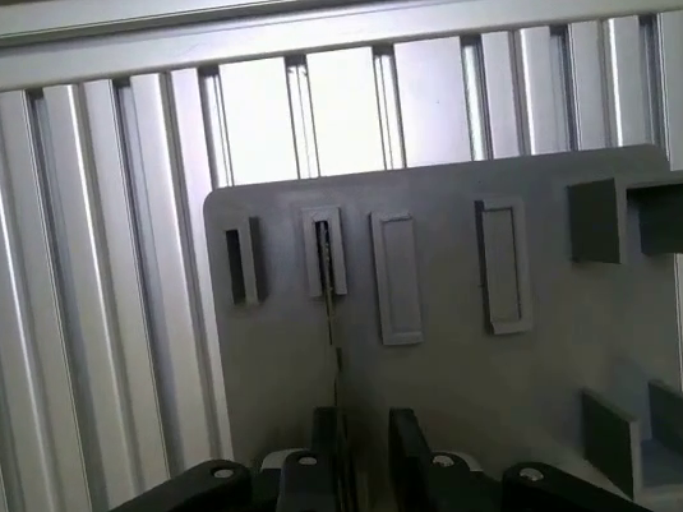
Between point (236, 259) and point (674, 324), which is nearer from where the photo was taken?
point (236, 259)

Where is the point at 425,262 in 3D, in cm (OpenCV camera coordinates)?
(3.7, 0.3, 22.5)

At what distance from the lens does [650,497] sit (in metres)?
0.195

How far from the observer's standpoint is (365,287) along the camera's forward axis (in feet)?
0.737

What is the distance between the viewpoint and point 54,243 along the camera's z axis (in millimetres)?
228

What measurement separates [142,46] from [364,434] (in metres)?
0.202

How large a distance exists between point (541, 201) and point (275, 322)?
13.1 cm

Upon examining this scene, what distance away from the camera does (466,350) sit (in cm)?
22.7

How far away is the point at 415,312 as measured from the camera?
21.8 centimetres

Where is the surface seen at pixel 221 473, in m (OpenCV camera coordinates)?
(-0.025, 0.045, 0.101)

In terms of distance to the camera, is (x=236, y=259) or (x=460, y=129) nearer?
(x=236, y=259)

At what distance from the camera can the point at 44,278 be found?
0.742ft

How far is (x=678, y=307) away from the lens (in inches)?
9.29

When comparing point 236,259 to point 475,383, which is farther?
point 475,383

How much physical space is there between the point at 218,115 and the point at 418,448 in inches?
6.81

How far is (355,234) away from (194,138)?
8.5 cm

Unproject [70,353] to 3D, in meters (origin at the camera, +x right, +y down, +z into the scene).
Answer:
(-0.127, 0.046, 0.229)

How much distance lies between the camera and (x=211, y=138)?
0.228 m

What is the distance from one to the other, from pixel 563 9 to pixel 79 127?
8.85 inches

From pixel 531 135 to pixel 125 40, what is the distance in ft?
0.624

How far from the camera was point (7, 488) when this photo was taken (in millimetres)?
229
